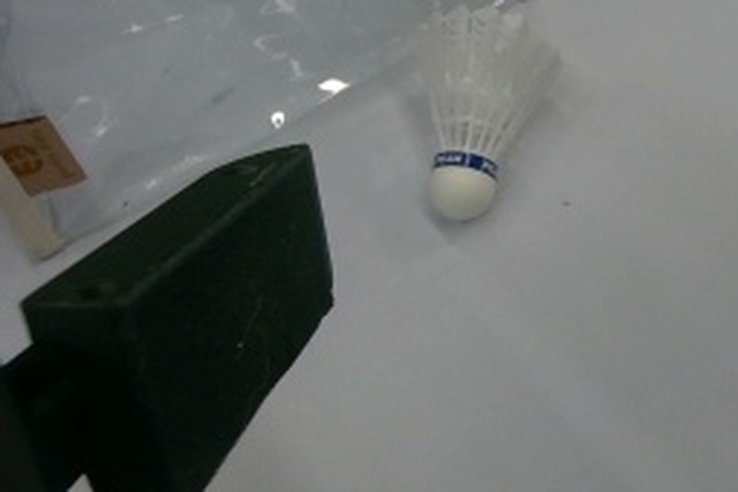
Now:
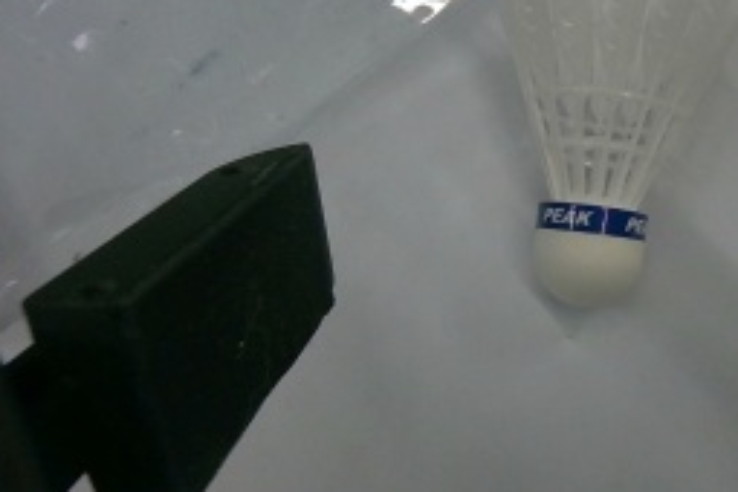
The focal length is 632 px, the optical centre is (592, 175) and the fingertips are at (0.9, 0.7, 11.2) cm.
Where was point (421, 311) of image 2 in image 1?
[357, 230]
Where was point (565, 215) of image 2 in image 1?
[447, 158]
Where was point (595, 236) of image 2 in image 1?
[464, 169]
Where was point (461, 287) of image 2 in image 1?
[384, 218]
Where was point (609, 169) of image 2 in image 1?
[474, 134]
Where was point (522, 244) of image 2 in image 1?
[424, 192]
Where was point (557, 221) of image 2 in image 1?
[443, 161]
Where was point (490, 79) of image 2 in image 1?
[410, 108]
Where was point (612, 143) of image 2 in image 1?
[475, 119]
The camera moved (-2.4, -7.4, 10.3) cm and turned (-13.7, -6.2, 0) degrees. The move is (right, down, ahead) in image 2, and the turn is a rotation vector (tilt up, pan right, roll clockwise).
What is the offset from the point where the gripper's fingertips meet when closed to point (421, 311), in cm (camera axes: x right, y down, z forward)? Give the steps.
In image 1: (357, 230)
Lens distortion: small
Without the rotation = (357, 230) rotated by (13.7, 6.2, 0) degrees = (431, 79)
Disparity in y = 79 − 311 = -232 px
Pixels from centre = 79 − 175 = -96 px
Depth = (focal length × move down − pixels from centre × move ahead) ÷ disparity = (632 × (-7.4) − (-96) × 10.3) ÷ (-232) = (-4676.8 − (-988.8)) ÷ (-232) = -3688 ÷ (-232) = 15.9 cm
Right of the camera = (x − centre x) × depth ÷ focal length = (421 − 592) × 15.9 ÷ 632 = -4.3 cm
Down from the camera = (y − centre y) × depth ÷ focal length = (311 − 175) × 15.9 ÷ 632 = 3.4 cm
Offset = (right, down, depth) − fingertips = (-4.3, 3.4, 15.9) − (0.9, 0.7, 11.2) = (-5.2, 2.7, 4.7) cm
Would closing now pinch that exact spot? no
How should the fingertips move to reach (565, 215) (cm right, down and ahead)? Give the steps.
In image 1: (447, 158)
Lens distortion: small
Without the rotation = (447, 158) rotated by (13.7, 6.2, 0) degrees = (514, 4)
Disparity in y = 4 − 215 = -211 px
Pixels from centre = 4 − 175 = -171 px
Depth = (focal length × move down − pixels from centre × move ahead) ÷ disparity = (632 × (-7.4) − (-171) × 10.3) ÷ (-211) = (-4676.8 − (-1761.3)) ÷ (-211) = -2915.5 ÷ (-211) = 13.8 cm
Right of the camera = (x − centre x) × depth ÷ focal length = (565 − 592) × 13.8 ÷ 632 = -0.6 cm
Down from the camera = (y − centre y) × depth ÷ focal length = (215 − 175) × 13.8 ÷ 632 = 0.9 cm
Offset = (right, down, depth) − fingertips = (-0.6, 0.9, 13.8) − (0.9, 0.7, 11.2) = (-1.5, 0.2, 2.6) cm
Would closing now pinch that exact spot? no
